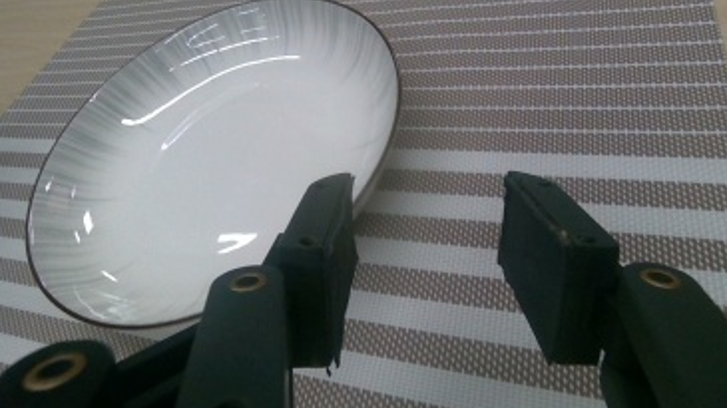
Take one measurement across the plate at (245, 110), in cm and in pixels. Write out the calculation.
True size ~ 18.0 cm
Edge pixels: (34, 273), (384, 40)
Apparent size = sqrt((384 - 34)**2 + (273 - 40)**2) = 420 px
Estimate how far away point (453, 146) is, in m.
0.199
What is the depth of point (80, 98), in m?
0.303
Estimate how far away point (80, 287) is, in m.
0.179
